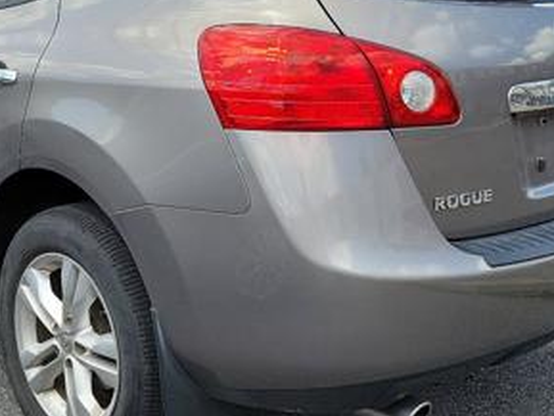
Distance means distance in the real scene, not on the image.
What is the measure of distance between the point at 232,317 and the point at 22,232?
85 centimetres

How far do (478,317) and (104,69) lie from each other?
1124 mm

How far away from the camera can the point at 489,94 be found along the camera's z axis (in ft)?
8.02

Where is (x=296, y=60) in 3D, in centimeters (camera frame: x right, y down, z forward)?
(4, -34, 224)

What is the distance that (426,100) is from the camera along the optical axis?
7.59 feet

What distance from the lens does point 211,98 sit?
2.27m

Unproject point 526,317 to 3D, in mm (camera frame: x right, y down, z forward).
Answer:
(613, 269, 2495)

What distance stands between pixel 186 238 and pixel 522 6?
1.12 m

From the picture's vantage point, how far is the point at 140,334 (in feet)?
8.20

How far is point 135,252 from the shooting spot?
8.02ft

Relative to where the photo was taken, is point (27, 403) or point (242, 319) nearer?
point (242, 319)

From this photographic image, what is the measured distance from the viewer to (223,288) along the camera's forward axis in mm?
2295

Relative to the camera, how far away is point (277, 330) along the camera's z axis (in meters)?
2.27

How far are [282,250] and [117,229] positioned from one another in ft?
1.68

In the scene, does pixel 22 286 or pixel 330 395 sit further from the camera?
pixel 22 286

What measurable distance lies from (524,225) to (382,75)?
0.62 m

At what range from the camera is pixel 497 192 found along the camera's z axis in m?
2.49

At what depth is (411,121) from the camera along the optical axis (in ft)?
7.51

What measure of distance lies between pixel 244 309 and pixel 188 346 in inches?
8.1

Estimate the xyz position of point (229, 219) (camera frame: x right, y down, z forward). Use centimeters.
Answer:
(-11, 3, 225)

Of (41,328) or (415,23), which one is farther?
(41,328)
